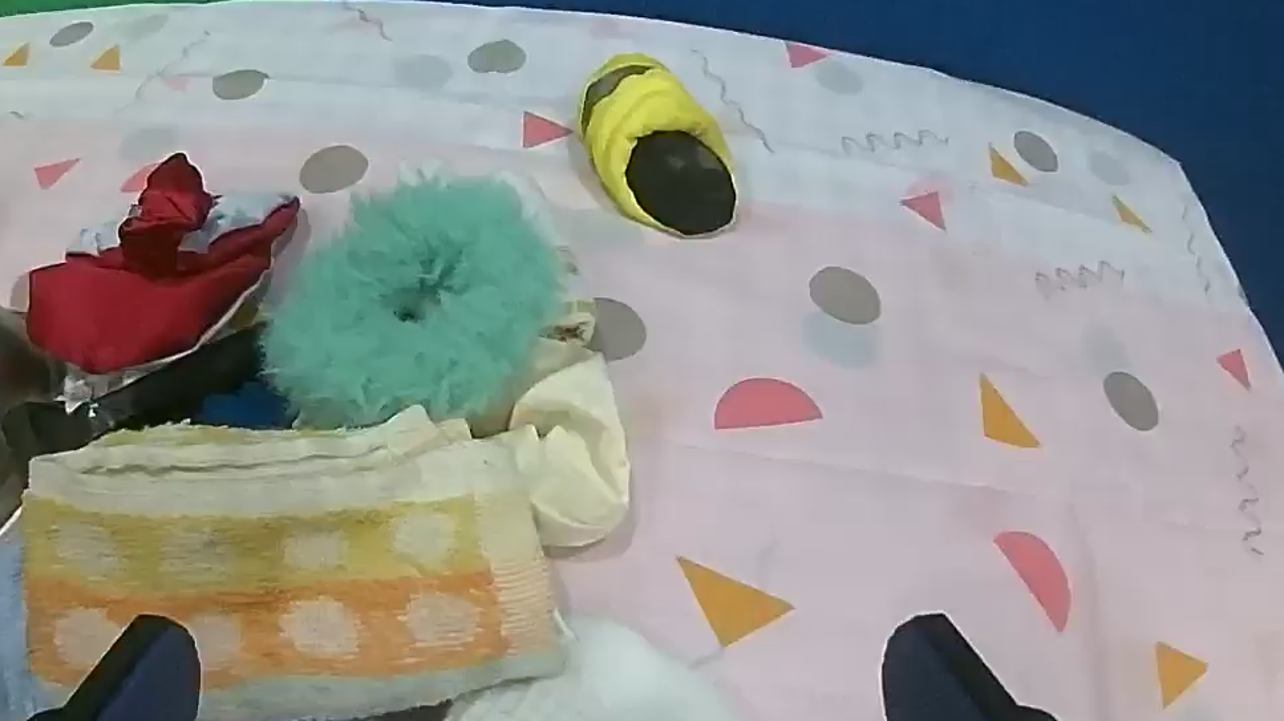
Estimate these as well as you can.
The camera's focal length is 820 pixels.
Laying a cloth over one half of the frame, left or right, which half leaves the part of the red cloth seen at column 122, row 307 covered?

Left.

Sorting detections by x ascending, would the fluffy teal scrunchie seen at column 432, row 295 come after or before an object sitting exactly at the image centre?

Before.

